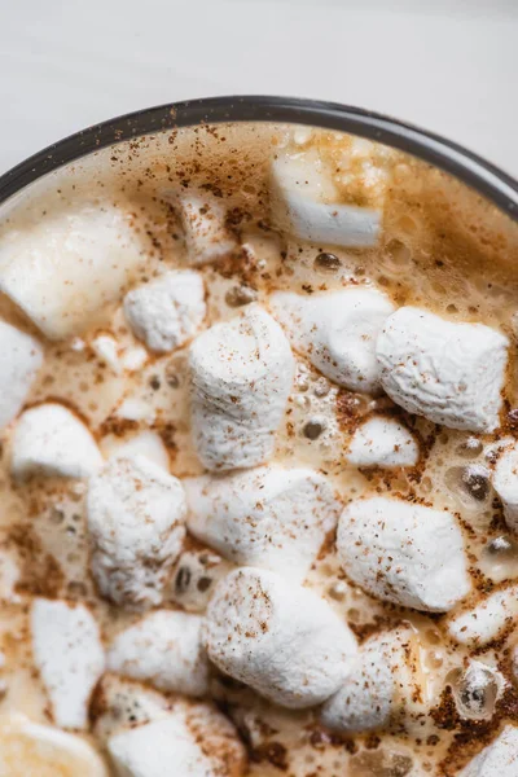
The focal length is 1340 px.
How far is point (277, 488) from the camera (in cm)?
14.5
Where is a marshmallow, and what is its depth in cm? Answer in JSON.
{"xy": [240, 389], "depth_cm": 14.2}
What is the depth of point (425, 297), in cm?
14.2
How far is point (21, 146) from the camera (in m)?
0.170
